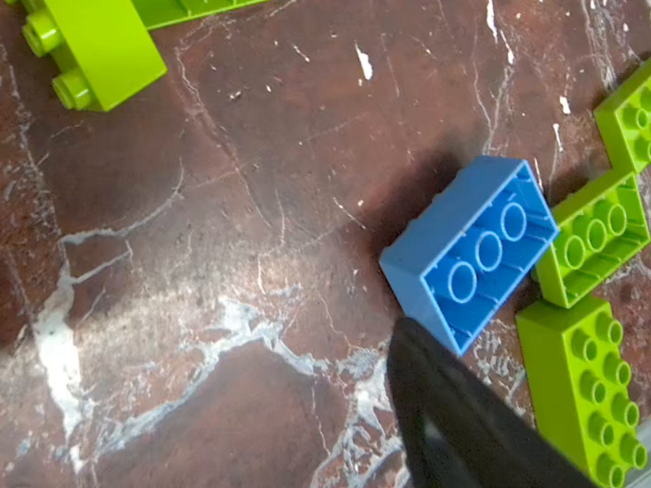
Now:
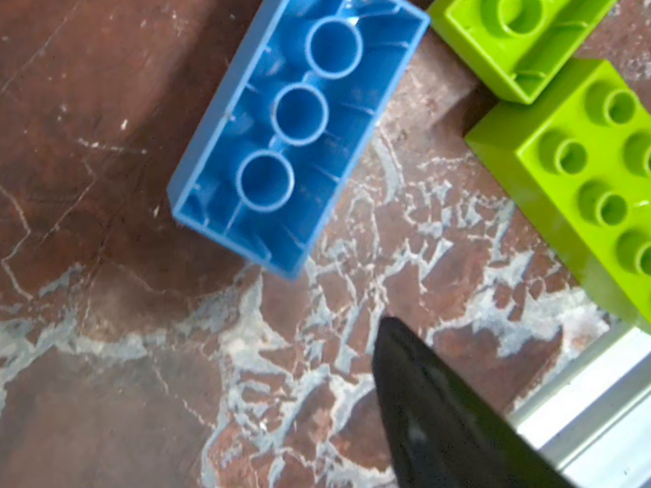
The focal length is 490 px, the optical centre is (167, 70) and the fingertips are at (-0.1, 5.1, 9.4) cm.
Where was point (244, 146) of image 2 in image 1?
[458, 255]
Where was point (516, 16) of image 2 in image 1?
[570, 254]
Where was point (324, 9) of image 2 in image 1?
[516, 198]
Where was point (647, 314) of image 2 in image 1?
[592, 472]
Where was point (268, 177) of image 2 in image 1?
[462, 281]
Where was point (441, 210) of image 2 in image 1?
[491, 356]
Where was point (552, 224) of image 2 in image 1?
[552, 392]
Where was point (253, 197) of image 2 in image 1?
[453, 290]
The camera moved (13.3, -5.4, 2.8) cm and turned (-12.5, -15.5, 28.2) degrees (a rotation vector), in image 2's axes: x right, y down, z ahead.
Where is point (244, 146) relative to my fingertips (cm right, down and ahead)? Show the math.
Match in image 1: (458, 255)
Lens distortion: small
Corrected for the turn = (458, 255) rotated by (12.5, 15.5, -28.2) degrees = (704, -53)
Parallax in x = 704 - 244 = 460 px
Pixels from centre = 704 - 167 = 537 px
Depth = (focal length * move right - pixels from centre * move ahead) / parallax = (490 * 13.3 - 537 * 2.8) / 460 = (6517 - 1503.6) / 460 = 5013.4 / 460 = 10.9 cm
Right of the camera = (x - centre x) * depth / focal length = (244 - 167) * 10.9 / 490 = 1.7 cm
Down from the camera = (y - centre y) * depth / focal length = (146 - 70) * 10.9 / 490 = 1.7 cm
Offset = (right, down, depth) - fingertips = (1.7, 1.7, 10.9) - (-0.1, 5.1, 9.4) = (1.8, -3.4, 1.5) cm
Between the fingers? no
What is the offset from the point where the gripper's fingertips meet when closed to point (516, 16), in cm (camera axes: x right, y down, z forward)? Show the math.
Match in image 1: (570, 254)
Lens distortion: small
Corrected for the turn = (570, 254) rotated by (12.5, 15.5, -28.2) degrees = (882, -131)
Parallax in x = 882 - 516 = 366 px
Pixels from centre = 882 - 167 = 715 px
Depth = (focal length * move right - pixels from centre * move ahead) / parallax = (490 * 13.3 - 715 * 2.8) / 366 = (6517 - 2002) / 366 = 4515 / 366 = 12.3 cm
Right of the camera = (x - centre x) * depth / focal length = (516 - 167) * 12.3 / 490 = 8.8 cm
Down from the camera = (y - centre y) * depth / focal length = (16 - 70) * 12.3 / 490 = -1.4 cm
Offset = (right, down, depth) - fingertips = (8.8, -1.4, 12.3) - (-0.1, 5.1, 9.4) = (8.9, -6.5, 2.9) cm
Between the fingers? no
